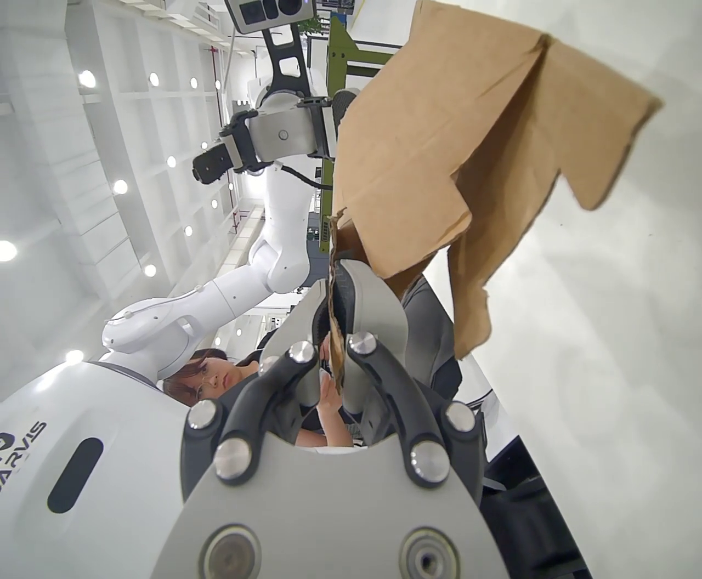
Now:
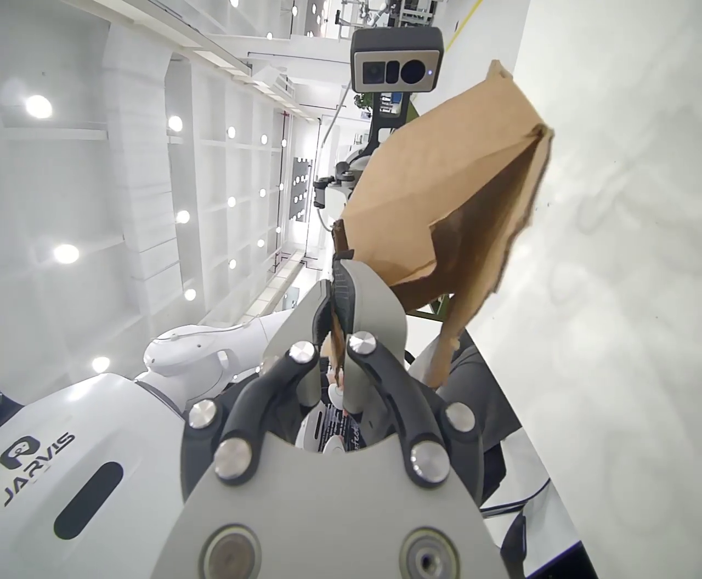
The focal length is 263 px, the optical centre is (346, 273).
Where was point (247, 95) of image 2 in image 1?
[164, 33]
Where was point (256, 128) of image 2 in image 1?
[182, 70]
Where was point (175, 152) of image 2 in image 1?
[94, 113]
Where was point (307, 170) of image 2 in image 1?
hidden
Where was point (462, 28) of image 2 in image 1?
out of view
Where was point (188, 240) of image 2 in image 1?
[133, 213]
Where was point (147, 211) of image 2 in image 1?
[78, 187]
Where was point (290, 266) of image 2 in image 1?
[252, 224]
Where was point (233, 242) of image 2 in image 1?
[183, 207]
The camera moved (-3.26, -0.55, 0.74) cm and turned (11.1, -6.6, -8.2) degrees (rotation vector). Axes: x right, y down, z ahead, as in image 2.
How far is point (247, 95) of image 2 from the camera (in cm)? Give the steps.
In image 1: (164, 33)
Lens distortion: too large to triangulate
Estimated depth ≈ 474.4 cm
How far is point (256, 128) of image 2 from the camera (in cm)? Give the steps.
In image 1: (182, 70)
Lens distortion: too large to triangulate
Estimated depth ≈ 512.8 cm
